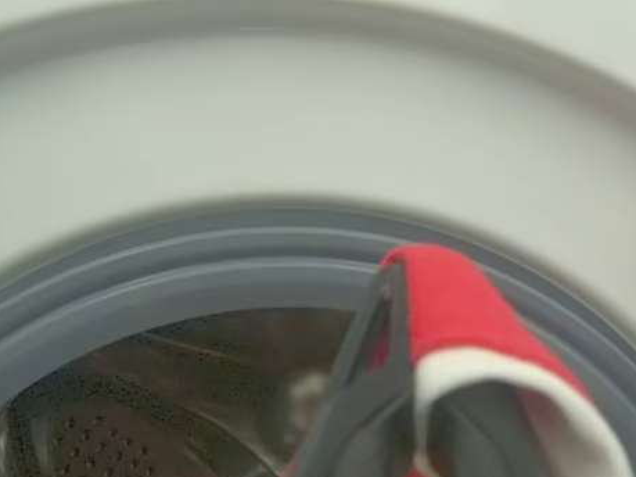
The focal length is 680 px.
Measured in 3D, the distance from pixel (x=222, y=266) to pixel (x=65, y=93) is 6.9 centimetres.
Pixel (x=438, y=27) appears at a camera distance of 19.4 centimetres.
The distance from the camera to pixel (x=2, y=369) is 21.1 centimetres.
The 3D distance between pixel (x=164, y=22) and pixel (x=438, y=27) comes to 8.2 centimetres.
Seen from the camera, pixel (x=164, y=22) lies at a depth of 20.1 centimetres.
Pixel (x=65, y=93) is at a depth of 20.6 centimetres.
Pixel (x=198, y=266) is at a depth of 20.5 centimetres.
